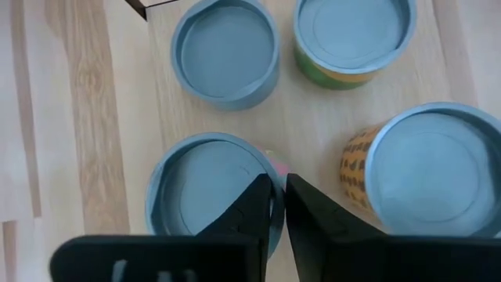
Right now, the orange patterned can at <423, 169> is 2.5 in from the gripper tips.
